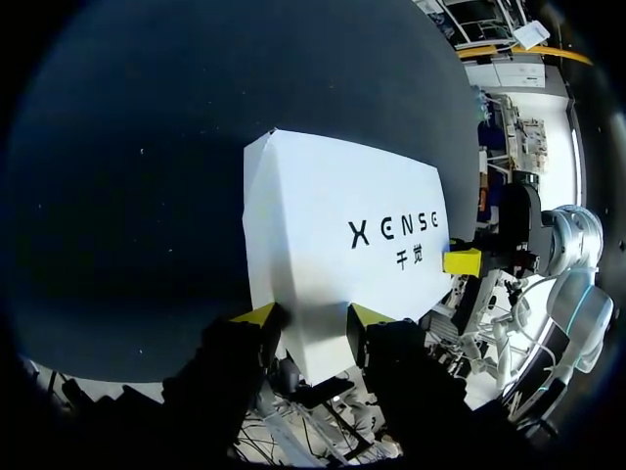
What's the depth of the point at (160, 152) in this frame? (in cm) No need to be exact. Spell it out.
nine centimetres
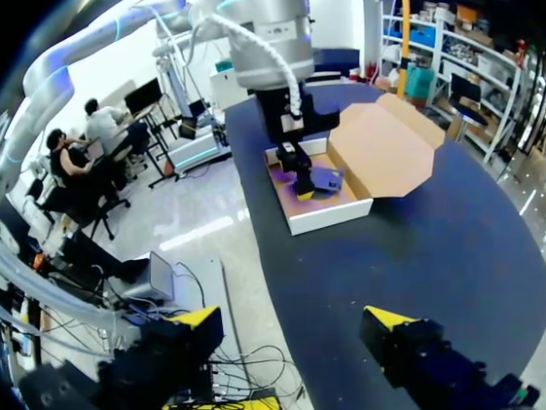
What's the depth of the point at (169, 220) in this frame? (in cm) No need to be exact. Spell it out.
one hundred fifty centimetres
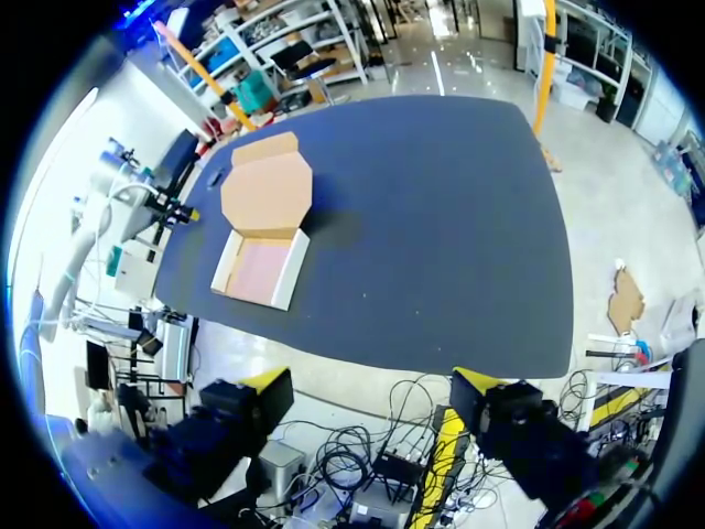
What's the depth of the point at (364, 241) in this frame? (in cm) No need to be exact. Spell it out.
thirty-nine centimetres
